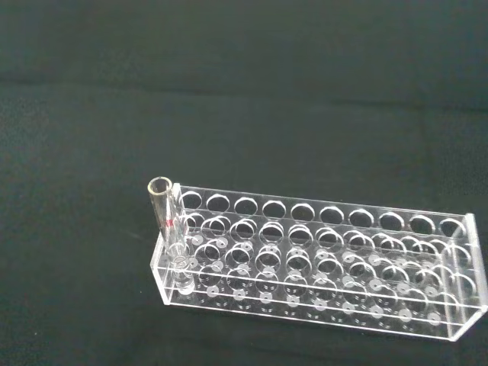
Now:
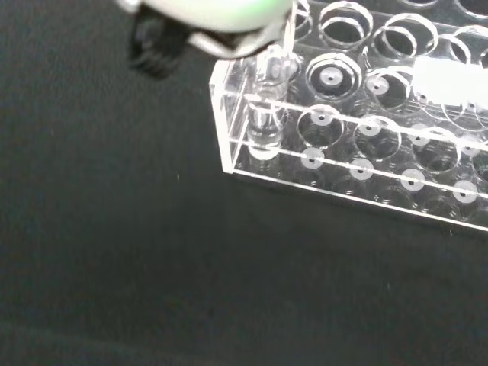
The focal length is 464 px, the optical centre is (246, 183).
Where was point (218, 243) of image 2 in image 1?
[162, 345]
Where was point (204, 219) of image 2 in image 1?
[155, 331]
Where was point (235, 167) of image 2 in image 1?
[171, 301]
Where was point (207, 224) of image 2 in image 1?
[156, 334]
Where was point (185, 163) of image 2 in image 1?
[145, 300]
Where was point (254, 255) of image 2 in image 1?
[182, 350]
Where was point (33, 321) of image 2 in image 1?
out of view
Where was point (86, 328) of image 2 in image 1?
out of view
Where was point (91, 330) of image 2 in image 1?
out of view
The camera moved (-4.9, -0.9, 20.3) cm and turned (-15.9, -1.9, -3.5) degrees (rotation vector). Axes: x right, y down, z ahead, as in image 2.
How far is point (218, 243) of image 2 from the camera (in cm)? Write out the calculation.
Same point in image 1: (162, 345)
Lens distortion: small
With the camera's turn undone = (162, 345) rotated by (15.9, 1.9, 3.5) degrees = (177, 205)
Disparity in x = 177 − 218 = -41 px
Pixels from centre = 177 − 246 = -69 px
Depth = (focal length × move right − pixels from centre × move ahead) ÷ disparity = (464 × (-4.9) − (-69) × 20.3) ÷ (-41) = (-2273.6 − (-1400.7)) ÷ (-41) = -872.9 ÷ (-41) = 21.3 cm
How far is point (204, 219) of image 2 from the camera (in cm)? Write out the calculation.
Same point in image 1: (155, 331)
Lens distortion: small
With the camera's turn undone = (155, 331) rotated by (15.9, 1.9, 3.5) degrees = (170, 192)
Disparity in x = 170 − 204 = -34 px
Pixels from centre = 170 − 246 = -76 px
Depth = (focal length × move right − pixels from centre × move ahead) ÷ disparity = (464 × (-4.9) − (-76) × 20.3) ÷ (-34) = (-2273.6 − (-1542.8)) ÷ (-34) = -730.8 ÷ (-34) = 21.5 cm
